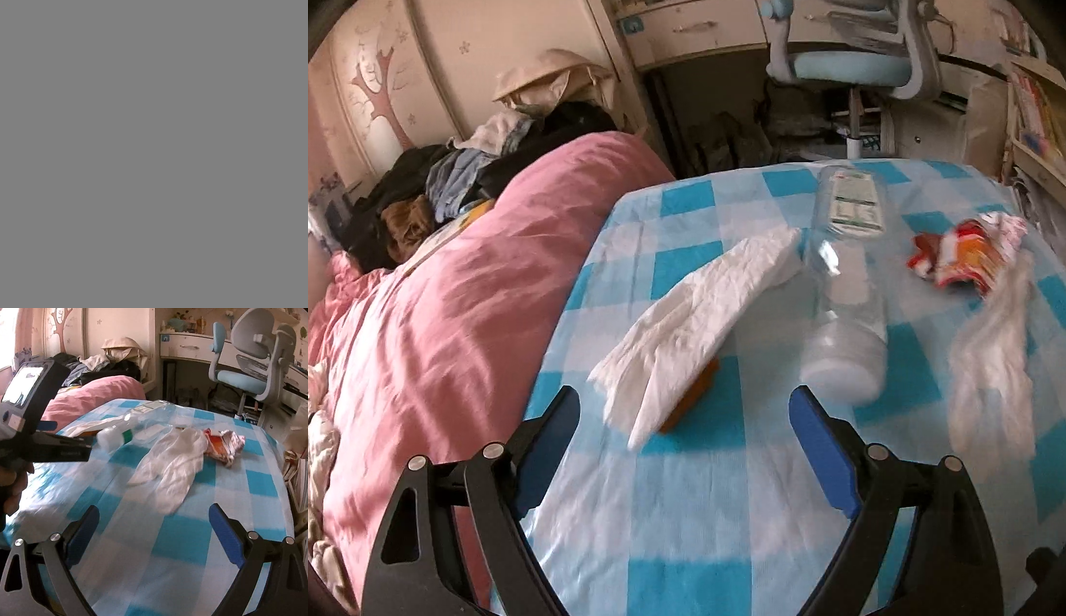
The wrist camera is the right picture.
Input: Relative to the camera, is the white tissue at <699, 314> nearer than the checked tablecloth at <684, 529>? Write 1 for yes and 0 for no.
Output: 0
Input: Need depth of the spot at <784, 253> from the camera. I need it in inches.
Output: 6.8 in.
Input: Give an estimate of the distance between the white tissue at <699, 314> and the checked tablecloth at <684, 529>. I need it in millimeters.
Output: 110 mm.
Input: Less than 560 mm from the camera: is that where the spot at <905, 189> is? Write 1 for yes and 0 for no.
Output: 1
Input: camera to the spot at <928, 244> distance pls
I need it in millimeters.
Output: 159 mm.
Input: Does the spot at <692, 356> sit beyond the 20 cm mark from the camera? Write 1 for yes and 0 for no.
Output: 0
